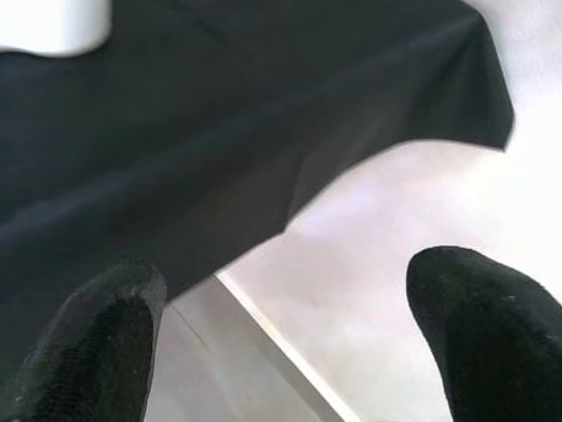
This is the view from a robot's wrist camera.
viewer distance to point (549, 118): 37.1 centimeters
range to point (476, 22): 33.6 centimeters
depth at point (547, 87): 36.1 centimeters
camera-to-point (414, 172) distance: 46.9 centimeters
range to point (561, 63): 34.9 centimeters
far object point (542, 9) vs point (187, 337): point (187, 337)
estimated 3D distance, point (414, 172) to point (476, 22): 16.1 centimeters
